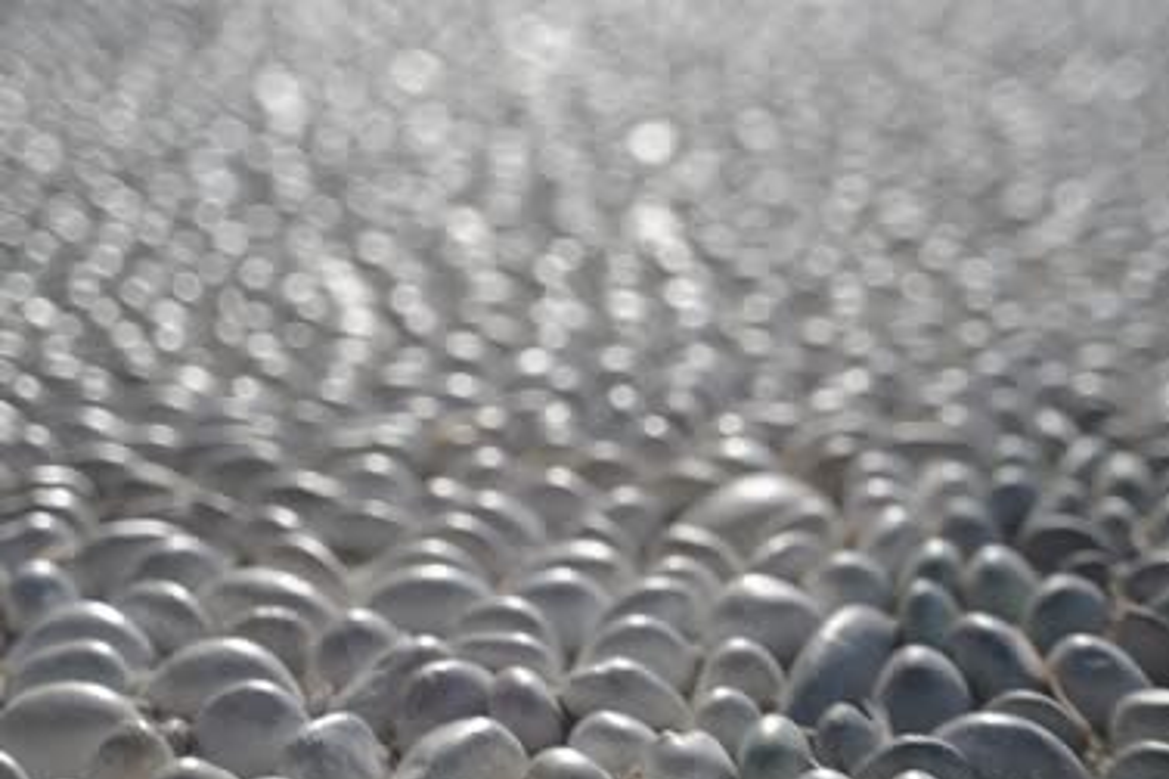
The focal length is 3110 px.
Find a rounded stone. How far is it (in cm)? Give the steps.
Location: (466, 761)
Edge pixels: (398, 765), (528, 758)
Size in pixels = sqrt((528 - 398)^2 + (765 - 758)^2) = 130 px
Physical size ≈ 4.2 cm
Depth = focal length * physical size / size in pixels = 3110 * 4.2 / 130 = 100.5 cm
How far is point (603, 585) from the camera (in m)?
1.19
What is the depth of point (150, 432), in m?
1.35
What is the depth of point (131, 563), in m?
1.18
